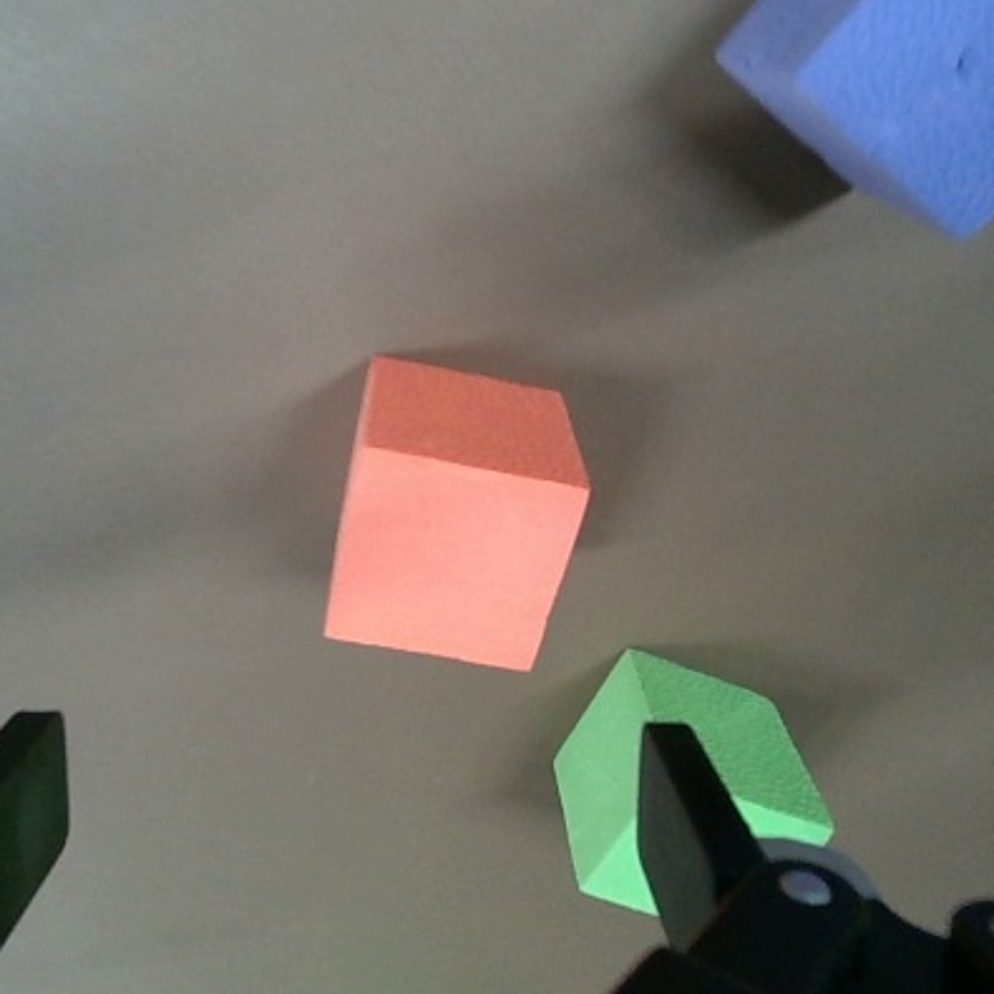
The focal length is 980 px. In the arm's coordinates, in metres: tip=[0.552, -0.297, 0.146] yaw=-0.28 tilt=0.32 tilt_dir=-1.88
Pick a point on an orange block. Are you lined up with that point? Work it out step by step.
Orange block: pixel (459, 512)
Where the gripper would land: (377, 495)
Gap right in the image ≈ 0.021 m
Gap up in the image ≈ -0.005 m
Image right, in the arm's axes = (cos(yaw), sin(yaw)) = (cos(-0.28), sin(-0.28)) = (0.961, -0.276)
Image up, in the arm's axes = (-sin(yaw), cos(yaw)) = (0.276, 0.961)
Move = gap right · image right + gap up · image up = 0.021 · (0.961, -0.276) + (-0.005) · (0.276, 0.961) = (0.019, -0.011) m
Goal = tip + move = (0.552, -0.297) + (0.019, -0.011) = (0.571, -0.308) m
Distance to move = √(0.019² + (-0.011)²) = 0.022 m
Lined up (within 0.02 m)? 0.022 ≥ 0.02, so no
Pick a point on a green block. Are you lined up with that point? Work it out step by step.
Green block: pixel (607, 776)
Where the gripper would land: (377, 495)
Gap right in the image ≈ 0.071 m
Gap up in the image ≈ -0.124 m
Image right, in the arm's axes = (cos(yaw), sin(yaw)) = (cos(-0.28), sin(-0.28)) = (0.961, -0.276)
Image up, in the arm's axes = (-sin(yaw), cos(yaw)) = (0.276, 0.961)
Move = gap right · image right + gap up · image up = 0.071 · (0.961, -0.276) + (-0.124) · (0.276, 0.961) = (0.034, -0.139) m
Goal = tip + move = (0.552, -0.297) + (0.034, -0.139) = (0.586, -0.436) m
Distance to move = √(0.034² + (-0.139)²) = 0.143 m
Lined up (within 0.02 m)? 0.143 ≥ 0.02, so no
